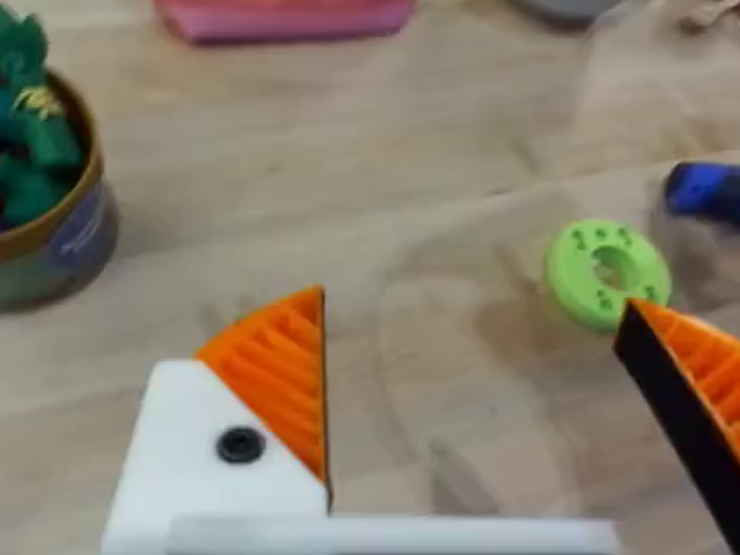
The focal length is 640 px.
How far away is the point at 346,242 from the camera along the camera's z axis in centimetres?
46.7

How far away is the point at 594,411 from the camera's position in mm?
442

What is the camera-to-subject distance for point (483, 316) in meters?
0.46

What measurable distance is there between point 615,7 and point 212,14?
41.5 centimetres

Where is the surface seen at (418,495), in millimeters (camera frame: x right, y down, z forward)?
(29, 132, 389)

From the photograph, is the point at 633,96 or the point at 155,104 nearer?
the point at 155,104

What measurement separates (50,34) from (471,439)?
1.489ft

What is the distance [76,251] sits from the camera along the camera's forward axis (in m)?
0.37

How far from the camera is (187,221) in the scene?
1.471 ft

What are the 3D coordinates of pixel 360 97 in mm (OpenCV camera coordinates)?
(-9, -151, 542)

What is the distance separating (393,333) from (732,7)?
55.0 centimetres

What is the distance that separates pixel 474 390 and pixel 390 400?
5.9 centimetres

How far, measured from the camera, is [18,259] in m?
0.34

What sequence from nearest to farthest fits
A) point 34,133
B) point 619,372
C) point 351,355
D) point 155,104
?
1. point 34,133
2. point 351,355
3. point 619,372
4. point 155,104

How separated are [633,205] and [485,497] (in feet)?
0.92

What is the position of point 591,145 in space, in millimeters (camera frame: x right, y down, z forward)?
(189, -113, 568)

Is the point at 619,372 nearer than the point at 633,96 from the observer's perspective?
Yes

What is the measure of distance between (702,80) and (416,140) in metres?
0.31

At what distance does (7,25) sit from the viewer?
350mm

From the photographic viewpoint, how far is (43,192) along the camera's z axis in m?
0.36

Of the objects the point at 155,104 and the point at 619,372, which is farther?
the point at 155,104

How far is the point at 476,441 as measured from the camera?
41.4 centimetres

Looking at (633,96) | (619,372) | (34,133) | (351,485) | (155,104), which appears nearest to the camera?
(34,133)
